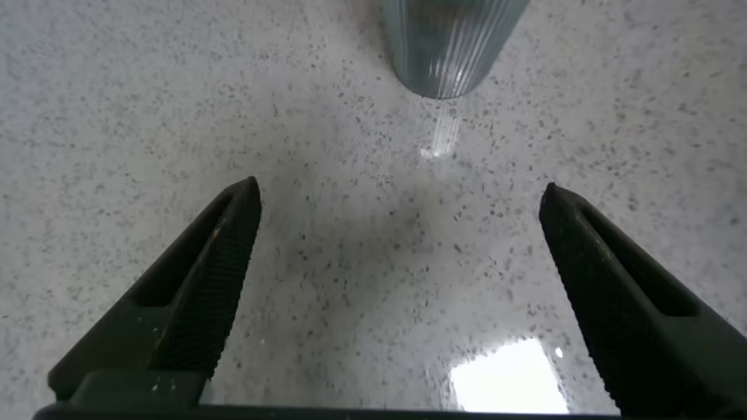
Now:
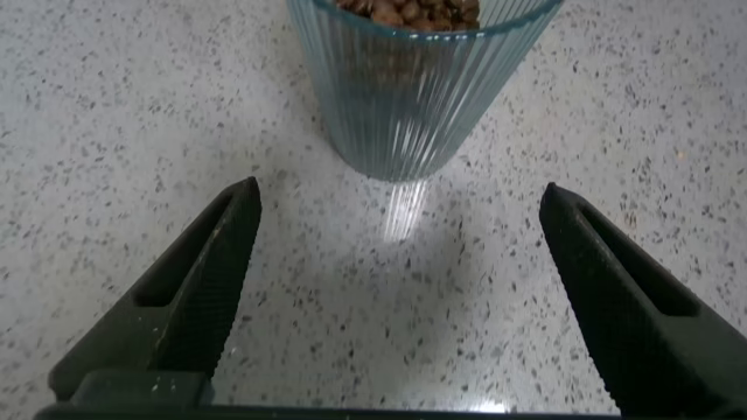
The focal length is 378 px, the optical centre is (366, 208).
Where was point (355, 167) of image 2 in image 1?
[414, 89]
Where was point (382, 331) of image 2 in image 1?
[436, 200]
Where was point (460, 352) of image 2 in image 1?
[490, 212]
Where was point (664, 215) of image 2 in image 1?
[646, 115]
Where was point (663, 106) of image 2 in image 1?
[654, 30]
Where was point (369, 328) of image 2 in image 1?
[428, 198]
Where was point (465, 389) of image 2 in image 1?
[493, 235]
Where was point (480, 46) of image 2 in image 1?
out of view
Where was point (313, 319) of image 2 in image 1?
[389, 194]
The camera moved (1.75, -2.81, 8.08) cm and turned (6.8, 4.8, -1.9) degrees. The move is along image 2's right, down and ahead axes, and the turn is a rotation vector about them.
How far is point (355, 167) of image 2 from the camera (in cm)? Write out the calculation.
In image 1: (414, 89)
Lens distortion: small
Without the rotation = (414, 89) rotated by (-6.8, -4.8, 1.9) degrees = (384, 139)
Disparity in x = 384 - 355 = 29 px
Pixels from centre = 384 - 366 = 18 px
Depth = (focal length * move right - pixels from centre * move ahead) / disparity = (378 * 1.75 - 18 * 8.08) / 29 = (661.5 - 145.44) / 29 = 516.06 / 29 = 17.8 cm
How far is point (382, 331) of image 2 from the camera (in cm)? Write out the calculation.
In image 1: (436, 200)
Lens distortion: small
Without the rotation = (436, 200) rotated by (-6.8, -4.8, 1.9) degrees = (403, 247)
Disparity in y = 247 - 331 = -84 px
Pixels from centre = 247 - 208 = 39 px
Depth = (focal length * move down - pixels from centre * move ahead) / disparity = (378 * (-2.81) - 39 * 8.08) / (-84) = (-1062.18 - 315.12) / (-84) = -1377.3 / (-84) = 16.4 cm
